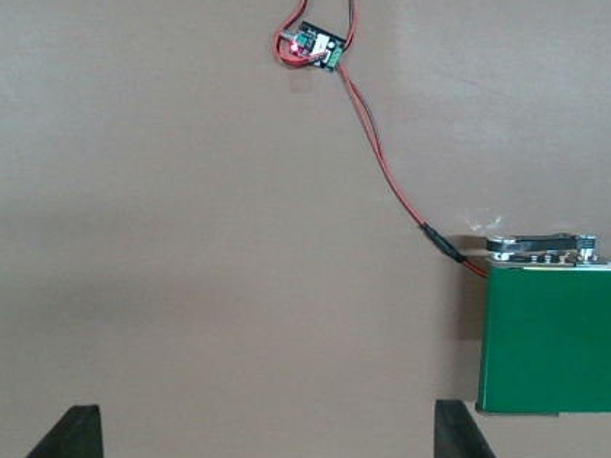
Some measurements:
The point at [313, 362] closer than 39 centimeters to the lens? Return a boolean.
False

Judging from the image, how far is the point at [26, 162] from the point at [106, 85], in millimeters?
It's about 116 millimeters.

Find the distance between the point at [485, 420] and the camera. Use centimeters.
Estimated at 64.6 centimeters.

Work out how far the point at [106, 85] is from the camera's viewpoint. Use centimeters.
The point at [106, 85] sits about 56.7 centimeters away.

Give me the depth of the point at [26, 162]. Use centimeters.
It's roughly 57.7 centimeters from the lens.

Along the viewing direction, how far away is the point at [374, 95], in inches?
Depth: 22.8 inches.

